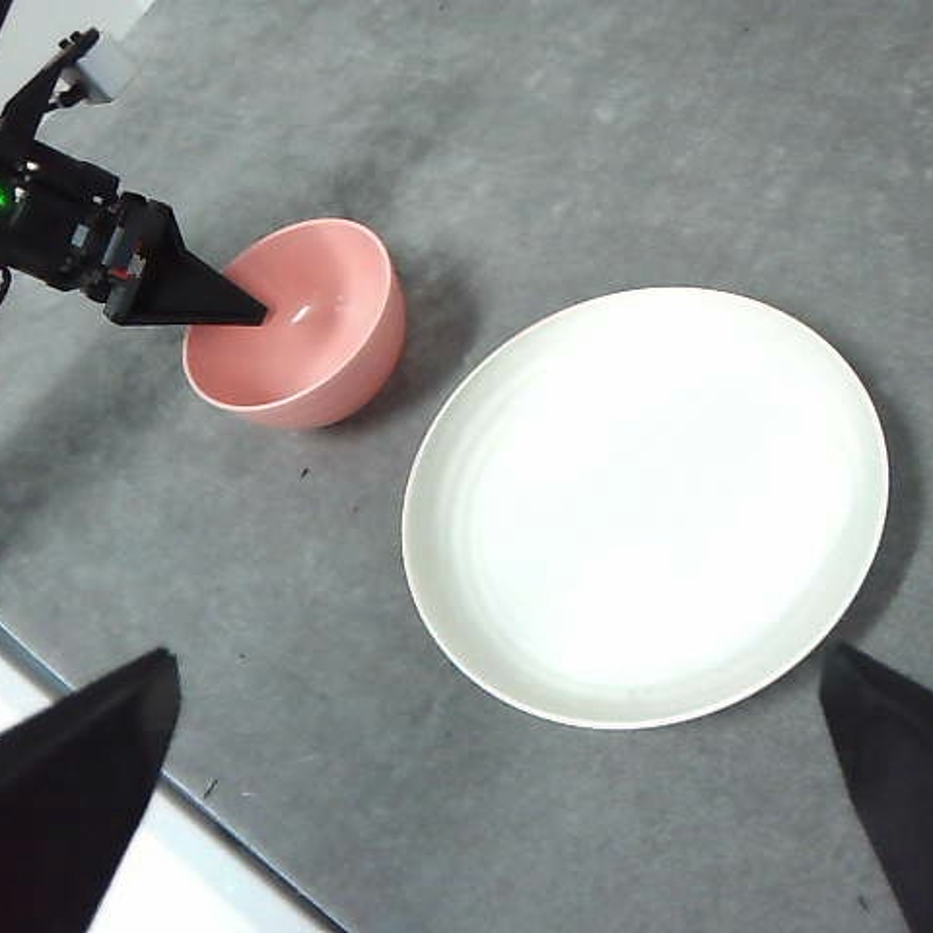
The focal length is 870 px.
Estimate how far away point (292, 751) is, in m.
0.385
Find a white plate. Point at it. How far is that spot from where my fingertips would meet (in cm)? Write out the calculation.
Where the fingertips would meet: at (506, 674), depth ≈ 12.3 cm
White plate: at (646, 506), depth ≈ 37.7 cm
Forward = object depth − fingertip depth = 37.7 − 12.3 = 25.4 cm
Right of the fingertips ≈ 6.2 cm
Down from the fingertips ≈ -1.1 cm
Straight-line distance = √(forward² + right² + down²) = √(25.4² + 6.2² + (-1.1)²) = 26.2 cm
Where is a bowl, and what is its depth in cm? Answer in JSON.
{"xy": [335, 378], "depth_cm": 41.4}
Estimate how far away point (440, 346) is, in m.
0.470
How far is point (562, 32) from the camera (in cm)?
56.2
